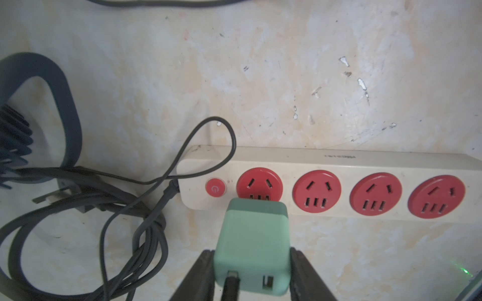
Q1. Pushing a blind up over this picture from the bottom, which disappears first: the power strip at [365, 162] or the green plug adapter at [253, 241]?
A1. The green plug adapter

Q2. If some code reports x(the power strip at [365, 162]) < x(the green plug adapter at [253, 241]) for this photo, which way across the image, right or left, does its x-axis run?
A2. Left

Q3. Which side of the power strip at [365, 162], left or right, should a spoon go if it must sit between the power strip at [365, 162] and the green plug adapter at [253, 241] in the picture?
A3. Left

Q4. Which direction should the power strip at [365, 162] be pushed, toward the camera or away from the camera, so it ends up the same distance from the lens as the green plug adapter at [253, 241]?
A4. Toward the camera

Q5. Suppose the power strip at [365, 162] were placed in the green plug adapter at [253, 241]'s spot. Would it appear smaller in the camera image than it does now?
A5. No

